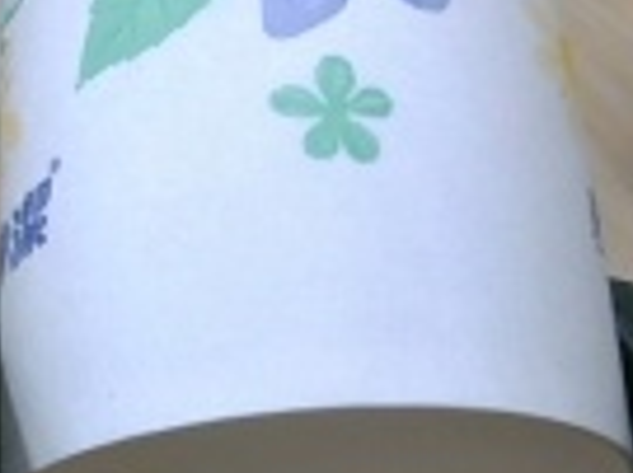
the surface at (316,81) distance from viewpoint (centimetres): 6.6
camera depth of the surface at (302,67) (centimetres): 6.7
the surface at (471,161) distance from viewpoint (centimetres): 6.8
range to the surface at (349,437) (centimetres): 6.6
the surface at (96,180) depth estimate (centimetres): 6.7
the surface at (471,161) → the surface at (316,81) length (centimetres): 1.1
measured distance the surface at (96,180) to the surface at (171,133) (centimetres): 0.6
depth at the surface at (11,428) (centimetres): 6.9
